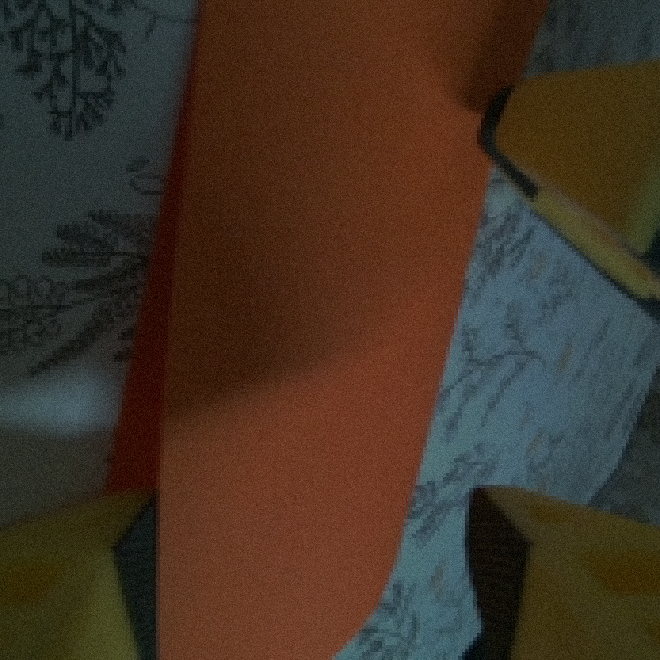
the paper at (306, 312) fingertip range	0.04 m
